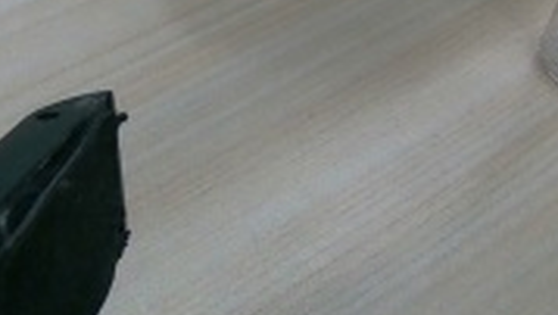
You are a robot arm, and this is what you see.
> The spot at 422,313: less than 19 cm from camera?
yes
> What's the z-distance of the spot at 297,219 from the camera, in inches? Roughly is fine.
6 in
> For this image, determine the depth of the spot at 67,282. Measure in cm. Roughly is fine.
8 cm
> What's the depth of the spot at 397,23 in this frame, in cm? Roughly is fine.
19 cm
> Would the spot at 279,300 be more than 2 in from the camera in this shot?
yes
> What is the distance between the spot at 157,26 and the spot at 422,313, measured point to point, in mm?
102 mm
